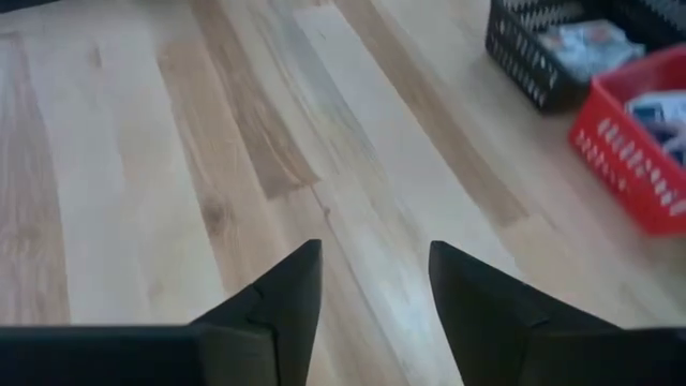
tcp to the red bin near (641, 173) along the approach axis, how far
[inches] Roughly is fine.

around 4 inches

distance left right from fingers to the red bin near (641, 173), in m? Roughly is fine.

right 0.18 meters

